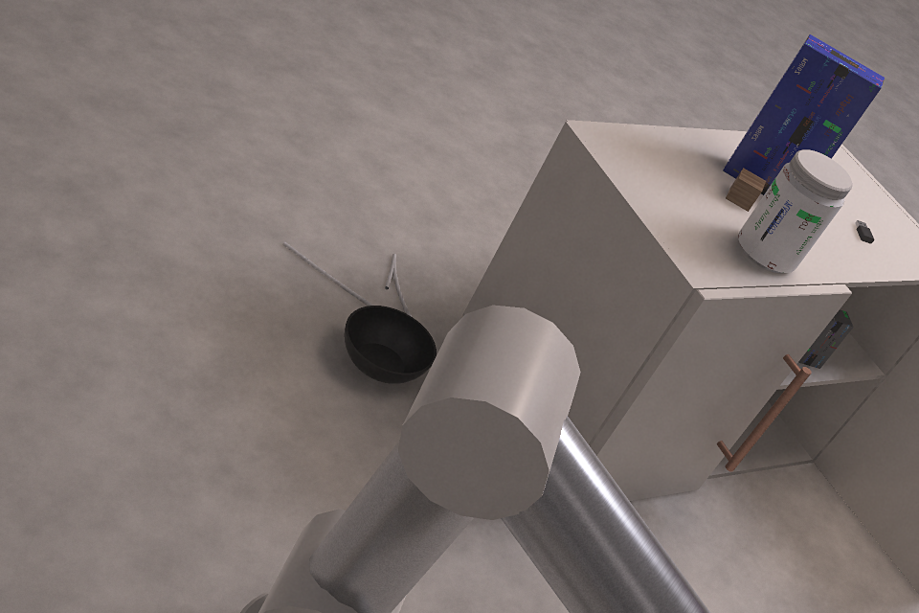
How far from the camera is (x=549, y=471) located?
83.8 cm

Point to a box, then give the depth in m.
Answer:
[806, 111], 1.344 m

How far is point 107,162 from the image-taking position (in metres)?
1.548

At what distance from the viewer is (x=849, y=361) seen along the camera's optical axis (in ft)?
5.065

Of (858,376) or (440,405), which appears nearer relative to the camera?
(440,405)

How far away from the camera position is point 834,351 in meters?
1.485

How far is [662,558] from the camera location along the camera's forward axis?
0.877 meters

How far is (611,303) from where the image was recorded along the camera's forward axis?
1303 mm

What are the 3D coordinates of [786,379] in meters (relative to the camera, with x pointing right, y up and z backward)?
(0.383, -0.086, -1.459)

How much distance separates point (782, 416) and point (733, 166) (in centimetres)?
43.9

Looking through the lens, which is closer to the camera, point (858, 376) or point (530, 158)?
point (858, 376)

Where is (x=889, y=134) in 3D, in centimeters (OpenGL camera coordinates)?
(90.6, 36.2, -261.9)

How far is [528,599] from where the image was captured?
129.1 cm

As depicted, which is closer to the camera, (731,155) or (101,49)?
(731,155)

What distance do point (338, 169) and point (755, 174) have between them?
1.982 ft

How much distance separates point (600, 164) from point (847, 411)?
53.6 centimetres

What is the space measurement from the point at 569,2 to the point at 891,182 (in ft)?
2.385

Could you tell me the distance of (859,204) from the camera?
1.490 metres
